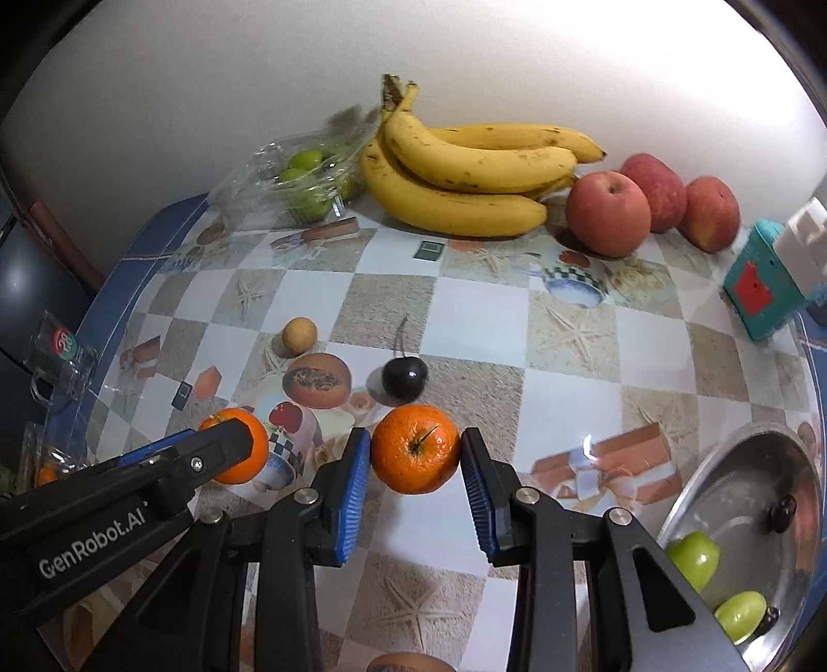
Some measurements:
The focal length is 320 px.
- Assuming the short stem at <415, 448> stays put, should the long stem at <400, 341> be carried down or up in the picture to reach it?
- down
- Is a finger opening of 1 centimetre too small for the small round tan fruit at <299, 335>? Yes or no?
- yes
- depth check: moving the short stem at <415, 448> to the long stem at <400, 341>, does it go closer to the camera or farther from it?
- farther
